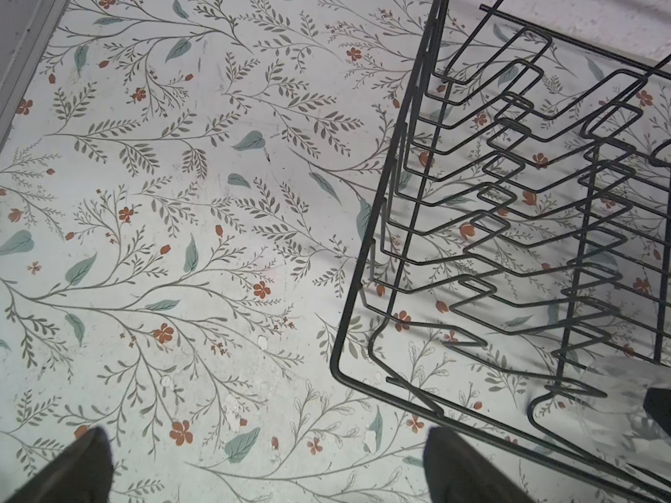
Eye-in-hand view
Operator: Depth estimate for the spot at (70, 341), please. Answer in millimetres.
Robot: It's roughly 249mm from the lens.
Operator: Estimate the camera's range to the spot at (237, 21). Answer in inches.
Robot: Roughly 13.6in from the viewpoint.
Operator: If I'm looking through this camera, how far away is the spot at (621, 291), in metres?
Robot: That's 0.377m.
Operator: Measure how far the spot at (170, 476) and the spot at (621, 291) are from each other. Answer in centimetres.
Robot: The distance is about 43.3cm.
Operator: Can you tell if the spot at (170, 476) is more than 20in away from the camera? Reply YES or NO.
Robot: NO
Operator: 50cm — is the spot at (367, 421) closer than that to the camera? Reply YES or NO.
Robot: YES
